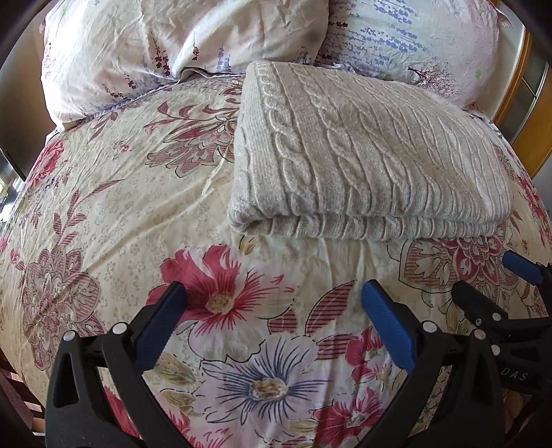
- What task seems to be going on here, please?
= Folding or handling knitwear
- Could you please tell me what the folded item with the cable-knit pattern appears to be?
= A folded knitted garment or blanket
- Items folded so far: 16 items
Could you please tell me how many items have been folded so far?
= So far, 16 items have been folded.
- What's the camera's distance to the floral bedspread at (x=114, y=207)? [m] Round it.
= 0.14
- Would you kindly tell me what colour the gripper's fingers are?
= The gripper's fingers are black.
